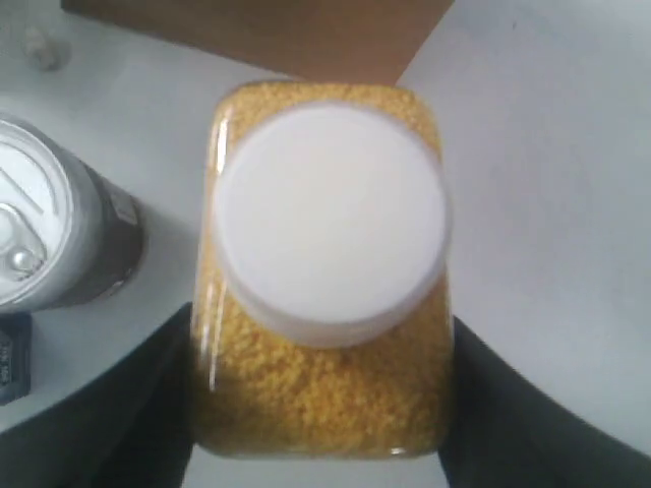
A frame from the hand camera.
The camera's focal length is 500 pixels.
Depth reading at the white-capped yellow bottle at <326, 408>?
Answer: Approx. 9.4 cm.
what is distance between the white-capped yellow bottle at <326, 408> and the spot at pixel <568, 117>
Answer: Approx. 33.2 cm.
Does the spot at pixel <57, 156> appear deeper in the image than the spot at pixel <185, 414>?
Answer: Yep.
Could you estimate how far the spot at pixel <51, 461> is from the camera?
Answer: Approx. 6.1 cm.
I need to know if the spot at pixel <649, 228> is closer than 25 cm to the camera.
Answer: Nope.
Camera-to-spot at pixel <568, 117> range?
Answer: Approx. 35.6 cm.
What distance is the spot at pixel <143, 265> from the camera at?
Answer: Approx. 30.6 cm.
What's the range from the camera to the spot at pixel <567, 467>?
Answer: Approx. 6.5 cm.
